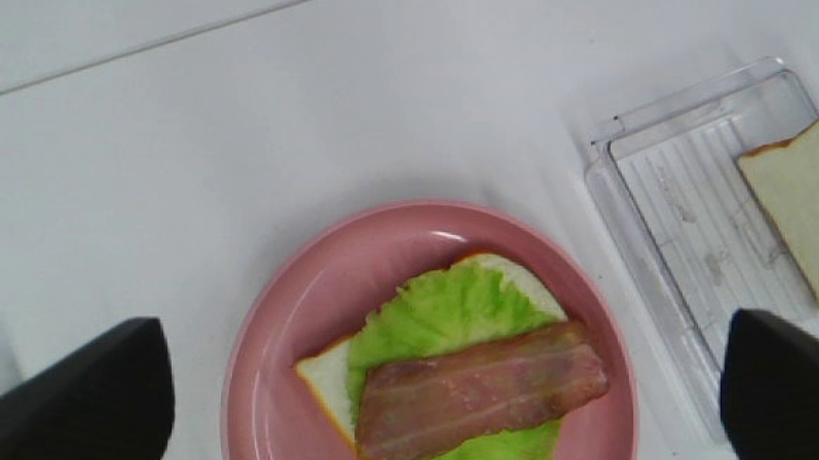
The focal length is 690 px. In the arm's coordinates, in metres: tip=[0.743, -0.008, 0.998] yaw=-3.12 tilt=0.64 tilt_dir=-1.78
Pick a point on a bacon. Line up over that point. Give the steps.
Bacon: at (429, 404)
Spot straight below the gripper: (355, 361)
Error right in the picture ≈ 0.037 m
Error up in the picture ≈ -0.020 m
Picture right, in the arm's axes = (cos(yaw), sin(yaw)) = (cos(-3.12), sin(-3.12)) = (-1.000, -0.022)
Picture up, in the arm's axes = (-sin(yaw), cos(yaw)) = (0.022, -1.000)
Move = error right * picture right + error up * picture up = 0.037 * (-1.000, -0.022) + (-0.020) * (0.022, -1.000) = (-0.037, 0.019) m
New position = tip + move = (0.743, -0.008) + (-0.037, 0.019) = (0.706, 0.011) m
Length of the move = sqrt((-0.037)^2 + 0.019^2) = 0.042 m
Lined up to begin with (within 0.02 m)? 0.042 >= 0.02, so no
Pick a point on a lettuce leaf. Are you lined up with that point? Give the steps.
Lettuce leaf: at (445, 310)
Spot straight below the gripper: (355, 361)
Error right in the picture ≈ 0.045 m
Error up in the picture ≈ 0.026 m
Picture right, in the arm's axes = (cos(yaw), sin(yaw)) = (cos(-3.12), sin(-3.12)) = (-1.000, -0.022)
Picture up, in the arm's axes = (-sin(yaw), cos(yaw)) = (0.022, -1.000)
Move = error right * picture right + error up * picture up = 0.045 * (-1.000, -0.022) + 0.026 * (0.022, -1.000) = (-0.044, -0.027) m
New position = tip + move = (0.743, -0.008) + (-0.044, -0.027) = (0.699, -0.035) m
Length of the move = sqrt((-0.044)^2 + (-0.027)^2) = 0.052 m
Lined up (within 0.02 m)? 0.052 >= 0.02, so no
